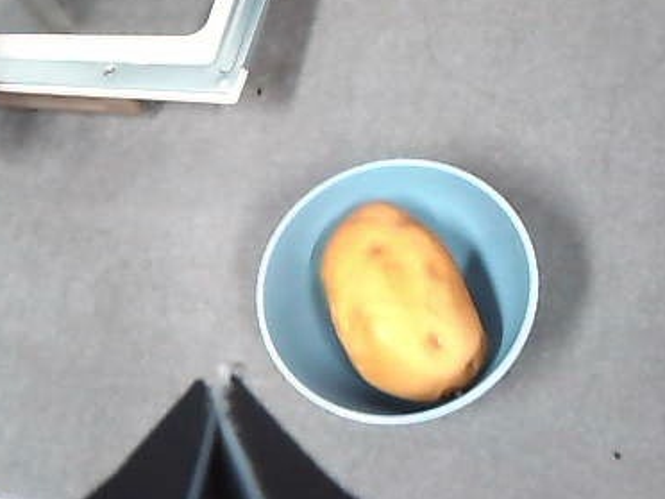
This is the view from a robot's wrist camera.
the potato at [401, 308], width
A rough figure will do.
6 cm.
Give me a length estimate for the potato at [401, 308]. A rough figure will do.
9 cm.
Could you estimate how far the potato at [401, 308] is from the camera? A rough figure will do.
34 cm.
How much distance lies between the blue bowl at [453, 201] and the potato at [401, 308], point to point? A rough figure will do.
7 cm.
